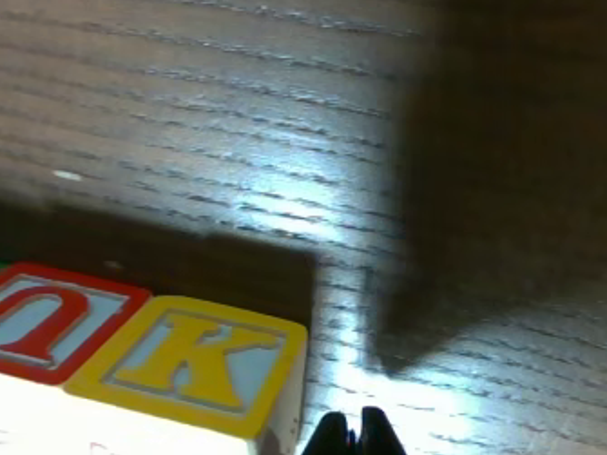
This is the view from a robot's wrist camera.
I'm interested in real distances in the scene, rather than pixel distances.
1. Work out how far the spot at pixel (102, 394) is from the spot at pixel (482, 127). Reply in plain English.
The distance from the spot at pixel (102, 394) to the spot at pixel (482, 127) is 6.6 centimetres.
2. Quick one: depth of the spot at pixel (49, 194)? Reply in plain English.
The camera is separated from the spot at pixel (49, 194) by 10.9 centimetres.
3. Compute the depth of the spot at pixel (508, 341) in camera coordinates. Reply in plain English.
From where the picture was taken, the spot at pixel (508, 341) is about 9.5 centimetres away.
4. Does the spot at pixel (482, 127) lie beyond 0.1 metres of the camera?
No
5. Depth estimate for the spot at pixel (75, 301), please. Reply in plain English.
The distance from the camera to the spot at pixel (75, 301) is 10.4 centimetres.
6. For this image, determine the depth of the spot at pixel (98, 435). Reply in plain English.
Along the camera's viewing axis, the spot at pixel (98, 435) is 8.5 centimetres out.
